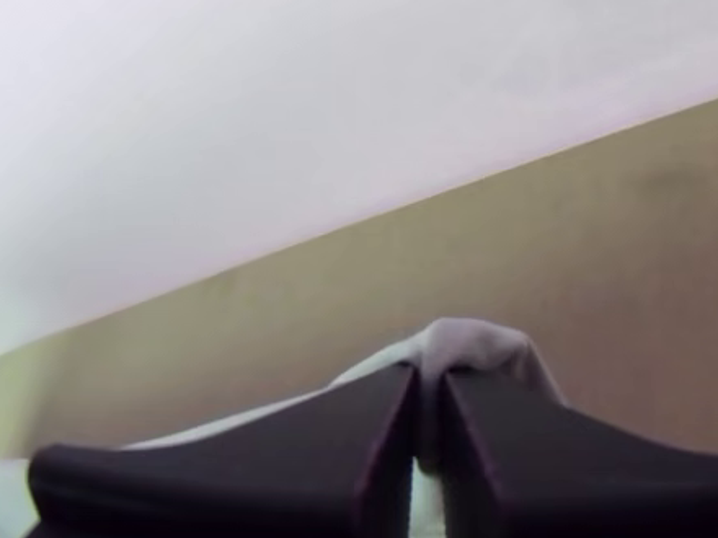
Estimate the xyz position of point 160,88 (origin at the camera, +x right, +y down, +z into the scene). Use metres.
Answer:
(-0.120, -0.104, 0.308)

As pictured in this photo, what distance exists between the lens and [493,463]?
0.05 m

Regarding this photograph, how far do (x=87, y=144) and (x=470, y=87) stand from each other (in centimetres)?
26.0

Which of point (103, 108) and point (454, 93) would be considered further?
point (103, 108)

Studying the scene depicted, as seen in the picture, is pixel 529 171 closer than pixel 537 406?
No

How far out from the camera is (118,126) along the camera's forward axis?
1.104ft

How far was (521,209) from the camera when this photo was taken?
27.4cm

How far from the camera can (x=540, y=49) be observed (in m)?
0.25

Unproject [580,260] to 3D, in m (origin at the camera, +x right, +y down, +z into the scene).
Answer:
(0.098, -0.003, 0.237)

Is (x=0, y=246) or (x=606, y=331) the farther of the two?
(x=0, y=246)

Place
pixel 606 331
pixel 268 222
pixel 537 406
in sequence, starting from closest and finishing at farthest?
pixel 537 406
pixel 606 331
pixel 268 222

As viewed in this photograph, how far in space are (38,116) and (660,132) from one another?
0.39 metres

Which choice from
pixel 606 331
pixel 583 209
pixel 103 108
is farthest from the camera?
pixel 103 108

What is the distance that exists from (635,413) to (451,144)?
18.4cm

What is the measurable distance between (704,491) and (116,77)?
1.137ft

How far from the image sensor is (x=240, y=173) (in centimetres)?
35.6

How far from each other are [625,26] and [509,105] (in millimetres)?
76

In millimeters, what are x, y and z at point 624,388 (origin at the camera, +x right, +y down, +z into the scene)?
(100, 48, 195)

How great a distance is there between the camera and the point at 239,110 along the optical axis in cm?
31.4

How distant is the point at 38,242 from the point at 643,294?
48.7cm

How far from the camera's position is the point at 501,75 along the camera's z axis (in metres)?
0.27

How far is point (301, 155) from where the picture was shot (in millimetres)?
335

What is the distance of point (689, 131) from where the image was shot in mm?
230
